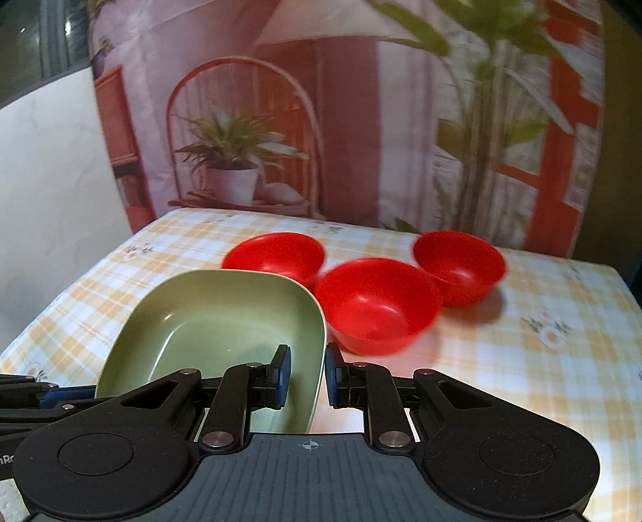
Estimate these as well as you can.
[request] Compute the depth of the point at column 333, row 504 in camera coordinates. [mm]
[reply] 40mm
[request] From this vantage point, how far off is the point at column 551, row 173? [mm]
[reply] 352mm
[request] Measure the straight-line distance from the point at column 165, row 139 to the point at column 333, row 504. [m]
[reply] 0.828m
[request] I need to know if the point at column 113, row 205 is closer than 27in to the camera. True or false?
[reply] False
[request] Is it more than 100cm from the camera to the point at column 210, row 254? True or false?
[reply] False
